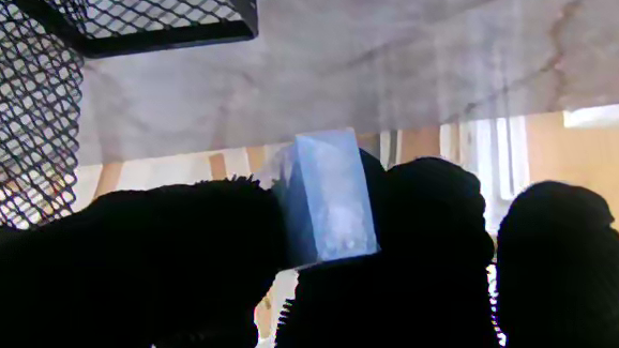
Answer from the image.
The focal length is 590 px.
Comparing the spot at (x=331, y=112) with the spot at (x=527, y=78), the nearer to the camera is the spot at (x=527, y=78).
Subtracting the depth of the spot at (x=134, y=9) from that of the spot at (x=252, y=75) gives 68 millimetres.
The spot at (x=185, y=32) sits 164 millimetres from the camera.
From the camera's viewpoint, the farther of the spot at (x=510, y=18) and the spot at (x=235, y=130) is the spot at (x=235, y=130).
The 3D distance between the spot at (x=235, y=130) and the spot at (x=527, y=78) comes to 175 millimetres.
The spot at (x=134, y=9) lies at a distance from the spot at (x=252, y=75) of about 78 millimetres.
